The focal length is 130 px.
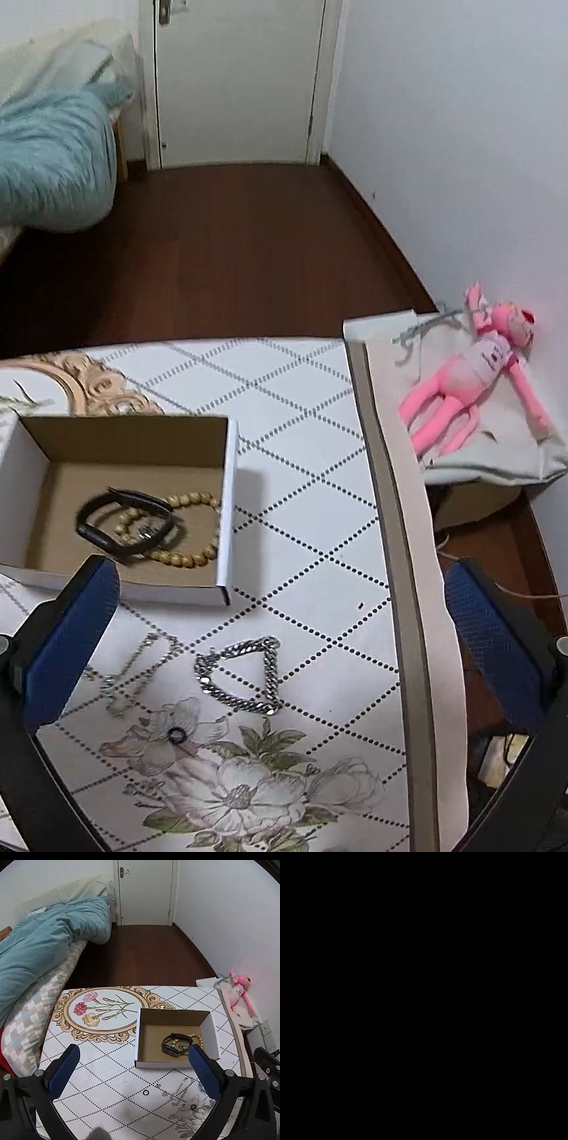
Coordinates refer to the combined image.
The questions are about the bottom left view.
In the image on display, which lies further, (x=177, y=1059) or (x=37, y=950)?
(x=37, y=950)

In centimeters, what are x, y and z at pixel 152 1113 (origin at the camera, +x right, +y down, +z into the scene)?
(3.0, 23.8, 20.3)

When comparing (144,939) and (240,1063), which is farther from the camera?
(144,939)

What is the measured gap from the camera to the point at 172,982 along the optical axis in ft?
3.615

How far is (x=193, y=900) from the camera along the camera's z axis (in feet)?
3.740

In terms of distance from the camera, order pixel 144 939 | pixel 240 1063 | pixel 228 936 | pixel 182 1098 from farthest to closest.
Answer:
pixel 144 939 → pixel 228 936 → pixel 240 1063 → pixel 182 1098

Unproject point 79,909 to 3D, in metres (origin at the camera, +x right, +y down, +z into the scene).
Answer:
(-0.514, -0.802, 0.867)

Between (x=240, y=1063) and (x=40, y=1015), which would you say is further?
(x=40, y=1015)

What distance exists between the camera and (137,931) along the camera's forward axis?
176.2 centimetres

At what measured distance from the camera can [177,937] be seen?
5.567 feet

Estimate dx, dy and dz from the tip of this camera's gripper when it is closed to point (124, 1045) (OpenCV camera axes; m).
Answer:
(-0.029, 0.068, 0.176)

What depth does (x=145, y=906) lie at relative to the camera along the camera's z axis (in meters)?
1.689

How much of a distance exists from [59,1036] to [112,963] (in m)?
1.046

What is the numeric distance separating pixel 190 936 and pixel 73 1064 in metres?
1.781

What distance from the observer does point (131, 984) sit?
1.064m

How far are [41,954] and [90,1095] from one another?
18.55 inches

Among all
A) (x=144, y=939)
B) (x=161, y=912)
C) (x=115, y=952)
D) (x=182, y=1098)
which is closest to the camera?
(x=182, y=1098)

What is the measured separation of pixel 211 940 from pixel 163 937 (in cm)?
78.0

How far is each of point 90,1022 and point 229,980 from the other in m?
0.907

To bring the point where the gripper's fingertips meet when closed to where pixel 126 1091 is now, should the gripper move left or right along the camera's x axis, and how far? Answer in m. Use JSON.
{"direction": "left", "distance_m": 0.021}

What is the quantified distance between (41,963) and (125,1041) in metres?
0.400

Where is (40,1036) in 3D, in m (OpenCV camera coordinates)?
(-0.314, 0.111, 0.318)

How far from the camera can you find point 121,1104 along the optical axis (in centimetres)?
21.5

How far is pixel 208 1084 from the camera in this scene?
0.222ft

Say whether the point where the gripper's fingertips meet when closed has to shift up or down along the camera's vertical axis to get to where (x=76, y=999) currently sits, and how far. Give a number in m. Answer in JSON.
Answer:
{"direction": "up", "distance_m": 0.043}

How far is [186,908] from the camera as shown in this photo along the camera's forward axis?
54.29 inches

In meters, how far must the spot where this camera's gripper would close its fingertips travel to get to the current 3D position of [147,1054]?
0.185
